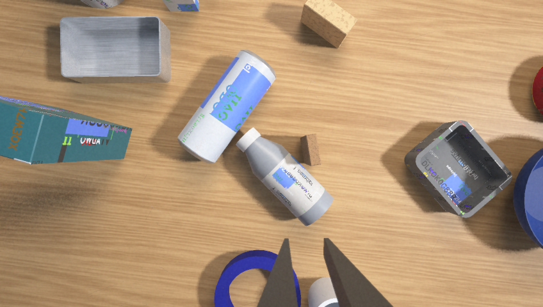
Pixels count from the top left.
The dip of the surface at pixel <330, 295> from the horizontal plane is 90°.
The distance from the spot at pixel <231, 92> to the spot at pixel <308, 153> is 4.3 in.
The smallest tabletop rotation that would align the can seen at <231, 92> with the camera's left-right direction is 54°.
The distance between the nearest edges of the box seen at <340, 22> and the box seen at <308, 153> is 4.6 in.
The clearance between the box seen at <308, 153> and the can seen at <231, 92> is 2.6 in.
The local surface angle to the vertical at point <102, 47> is 90°.
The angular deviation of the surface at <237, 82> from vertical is 87°.
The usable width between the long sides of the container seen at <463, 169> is 2.7 in.
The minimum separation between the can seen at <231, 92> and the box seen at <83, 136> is 2.7 in.
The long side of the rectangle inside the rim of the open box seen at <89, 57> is 4.5 in.
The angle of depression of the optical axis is 89°.
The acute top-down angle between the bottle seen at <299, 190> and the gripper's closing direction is 46°.
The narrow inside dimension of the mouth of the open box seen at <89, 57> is 2.6 in.
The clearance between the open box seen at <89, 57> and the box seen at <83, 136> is 1.5 in.
